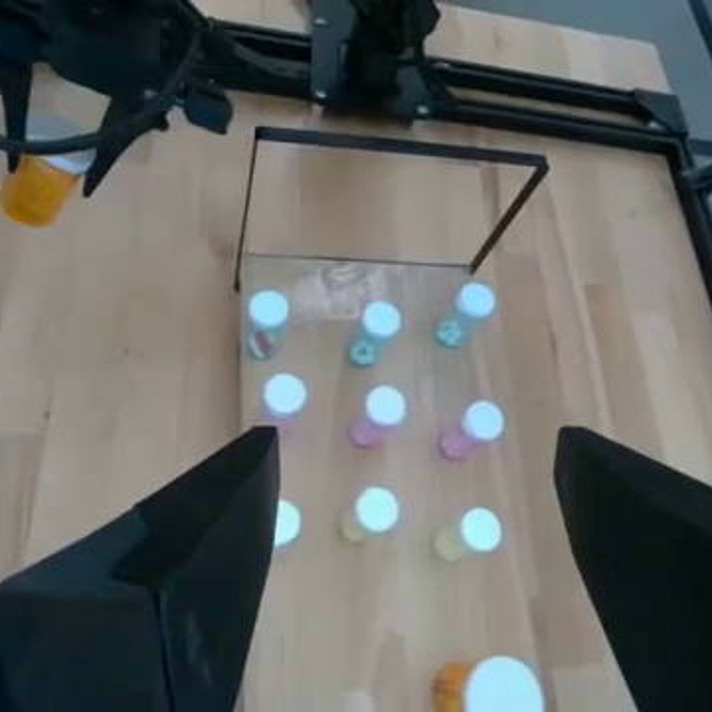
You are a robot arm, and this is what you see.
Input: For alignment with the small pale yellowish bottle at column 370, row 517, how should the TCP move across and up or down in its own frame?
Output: right: 0.002 m, down: 0.171 m
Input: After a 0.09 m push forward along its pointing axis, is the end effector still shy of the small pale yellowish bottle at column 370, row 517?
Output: yes
